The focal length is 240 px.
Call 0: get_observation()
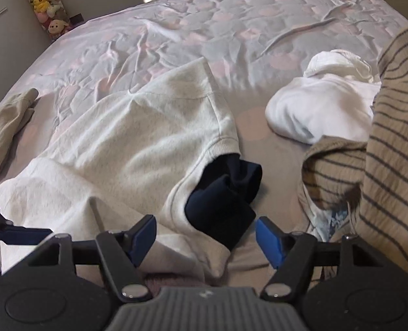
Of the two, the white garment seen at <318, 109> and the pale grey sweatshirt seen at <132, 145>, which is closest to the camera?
the white garment

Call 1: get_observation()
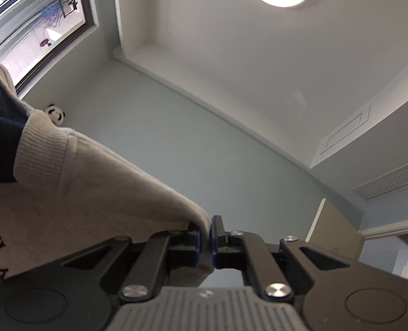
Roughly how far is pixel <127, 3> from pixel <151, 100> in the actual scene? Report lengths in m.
0.991 m

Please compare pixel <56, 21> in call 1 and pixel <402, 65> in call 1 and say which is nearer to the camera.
pixel <402, 65> in call 1

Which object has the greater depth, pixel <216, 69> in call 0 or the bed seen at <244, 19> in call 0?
the bed seen at <244, 19> in call 0

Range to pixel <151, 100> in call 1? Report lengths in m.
2.281 m

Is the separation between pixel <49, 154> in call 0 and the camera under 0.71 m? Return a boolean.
true

